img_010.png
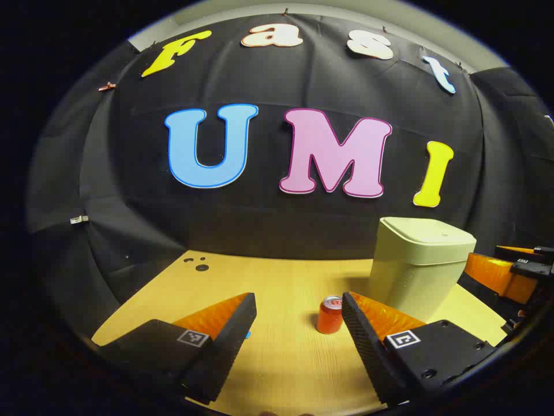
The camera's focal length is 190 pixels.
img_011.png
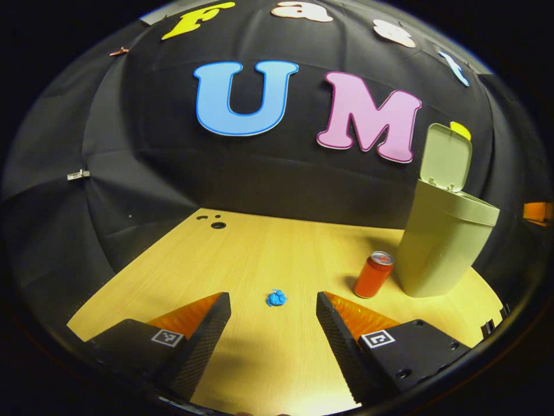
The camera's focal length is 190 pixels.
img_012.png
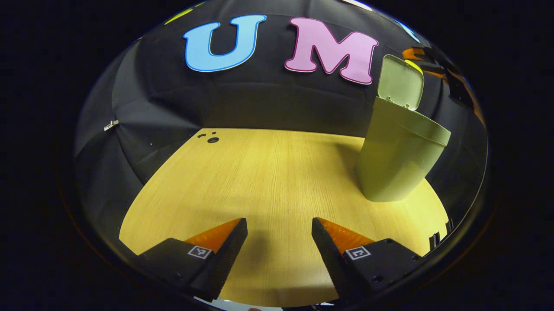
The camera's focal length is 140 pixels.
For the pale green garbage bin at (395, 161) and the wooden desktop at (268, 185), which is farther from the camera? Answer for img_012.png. The wooden desktop.
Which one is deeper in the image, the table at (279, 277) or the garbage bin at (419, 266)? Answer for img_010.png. The table.
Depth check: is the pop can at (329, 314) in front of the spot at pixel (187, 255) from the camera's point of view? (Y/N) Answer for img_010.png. Y.
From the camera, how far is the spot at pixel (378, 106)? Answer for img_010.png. 18.5 inches.
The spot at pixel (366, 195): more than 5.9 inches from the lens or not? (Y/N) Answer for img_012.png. Y.
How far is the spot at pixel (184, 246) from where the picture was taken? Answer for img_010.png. 28.9 inches.
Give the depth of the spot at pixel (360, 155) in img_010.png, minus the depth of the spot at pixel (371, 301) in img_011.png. 8.5 inches.
